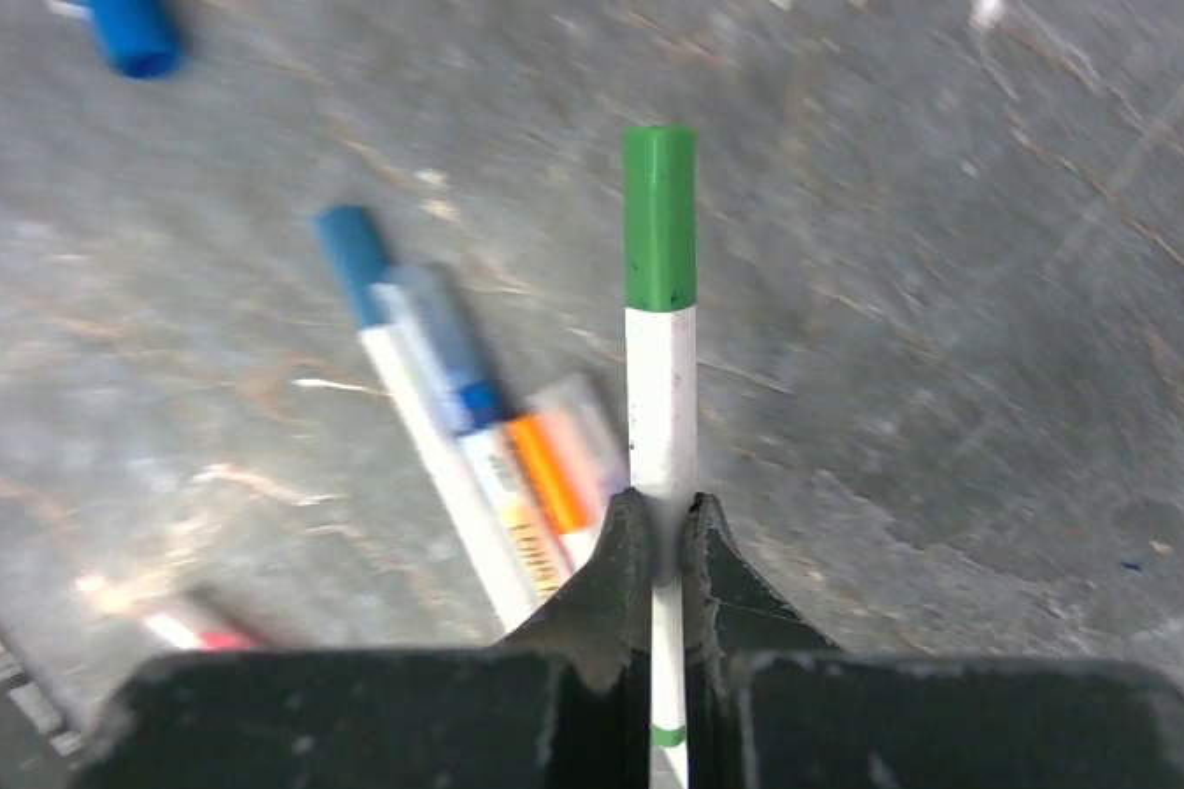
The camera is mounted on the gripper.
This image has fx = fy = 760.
[request] What is the length of the green cap @ column 656, row 144 at its widest or tallest, whichever is longer?
(A) 58 mm
(B) 29 mm
(C) 113 mm
(D) 220 mm
[reply] (B) 29 mm
[request] Measure the width of the green cap @ column 656, row 144 from the image.
[reply] 11 mm
